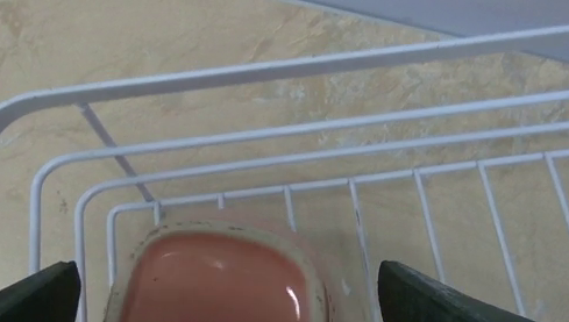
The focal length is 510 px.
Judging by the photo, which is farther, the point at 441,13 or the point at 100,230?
the point at 441,13

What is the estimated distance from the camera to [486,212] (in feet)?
0.844

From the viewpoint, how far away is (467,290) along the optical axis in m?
0.247

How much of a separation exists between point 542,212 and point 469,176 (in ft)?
0.125

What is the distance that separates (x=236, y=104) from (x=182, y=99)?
0.096 feet

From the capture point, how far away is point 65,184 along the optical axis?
25.1 cm

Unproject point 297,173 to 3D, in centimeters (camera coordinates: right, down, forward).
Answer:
(0.6, 0.6, 25.8)

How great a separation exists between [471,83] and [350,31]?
0.069 m

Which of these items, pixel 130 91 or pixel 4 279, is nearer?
pixel 130 91

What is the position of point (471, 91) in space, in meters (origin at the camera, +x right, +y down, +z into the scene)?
(0.097, -0.037, 0.273)

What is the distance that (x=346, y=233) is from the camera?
25.1 cm

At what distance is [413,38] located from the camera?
0.279 meters

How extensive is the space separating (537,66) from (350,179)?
0.387 ft

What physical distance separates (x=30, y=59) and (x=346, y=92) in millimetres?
175

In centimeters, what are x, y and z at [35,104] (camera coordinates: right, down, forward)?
(-7.4, -1.7, 14.2)

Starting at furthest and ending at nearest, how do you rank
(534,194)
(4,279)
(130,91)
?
(534,194)
(4,279)
(130,91)

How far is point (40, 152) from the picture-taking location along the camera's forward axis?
0.254 metres

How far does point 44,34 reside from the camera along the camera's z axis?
10.69 inches

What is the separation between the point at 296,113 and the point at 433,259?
98mm

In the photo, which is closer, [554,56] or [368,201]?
[368,201]

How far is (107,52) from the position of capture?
0.887 ft

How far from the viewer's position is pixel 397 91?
10.68 inches

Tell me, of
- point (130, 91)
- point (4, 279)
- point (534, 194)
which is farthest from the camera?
point (534, 194)
